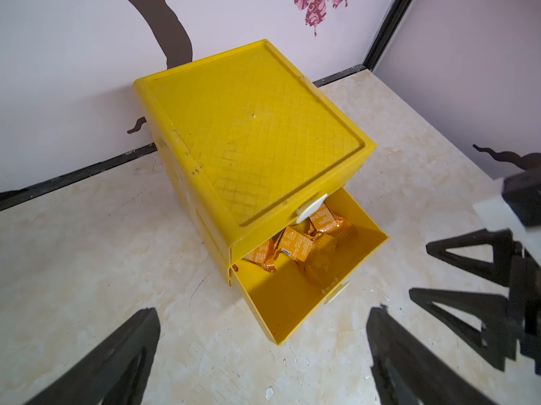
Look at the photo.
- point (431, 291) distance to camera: 9.5 in.
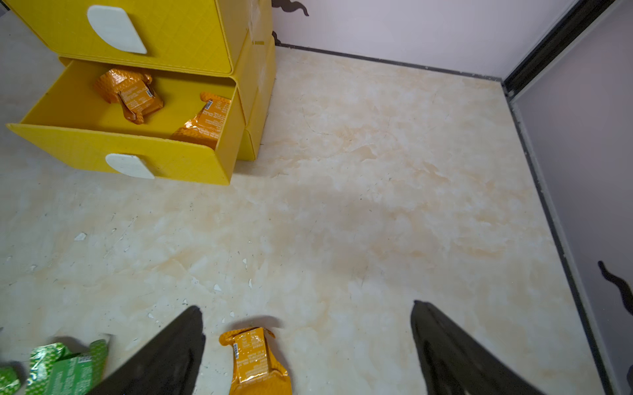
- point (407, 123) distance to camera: 16.7 in.
